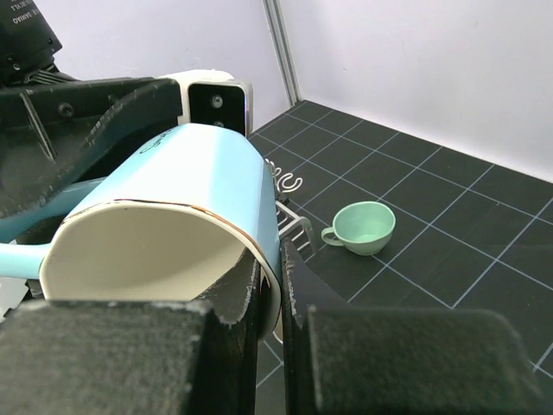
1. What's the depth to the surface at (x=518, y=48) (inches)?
approx. 19.7 in
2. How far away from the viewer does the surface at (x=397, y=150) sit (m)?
approx. 0.722 m
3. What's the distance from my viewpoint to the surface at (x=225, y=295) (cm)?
approx. 8.7 cm
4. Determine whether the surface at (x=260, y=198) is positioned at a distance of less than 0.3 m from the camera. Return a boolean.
true
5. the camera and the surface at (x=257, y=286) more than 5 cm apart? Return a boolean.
true
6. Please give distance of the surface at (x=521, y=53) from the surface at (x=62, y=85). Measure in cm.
approx. 60.3 cm
